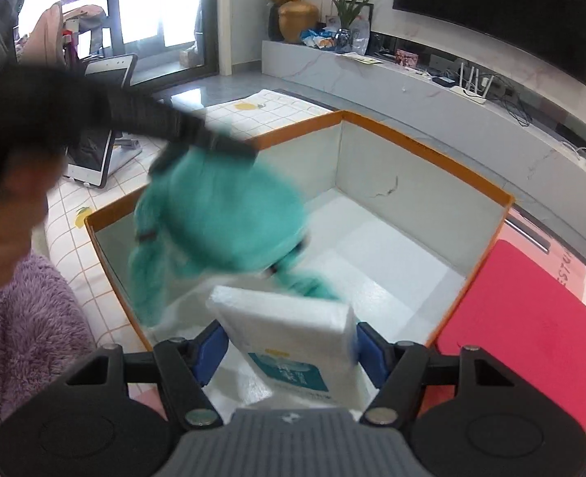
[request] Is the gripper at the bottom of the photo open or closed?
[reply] It is closed on an item held between its pads.
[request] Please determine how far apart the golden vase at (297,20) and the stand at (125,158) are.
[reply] 75.0 inches
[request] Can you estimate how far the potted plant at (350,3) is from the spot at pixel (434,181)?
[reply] 74.0 inches
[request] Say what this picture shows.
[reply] A gripper with blue pads holds a white packet over an open white box with brown edges, while a fuzzy teal object is held above the box in a living space.
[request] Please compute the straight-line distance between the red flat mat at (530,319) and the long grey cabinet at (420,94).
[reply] 63.4 inches
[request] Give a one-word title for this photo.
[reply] Unpacking
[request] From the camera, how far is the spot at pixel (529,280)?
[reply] 6.2 inches
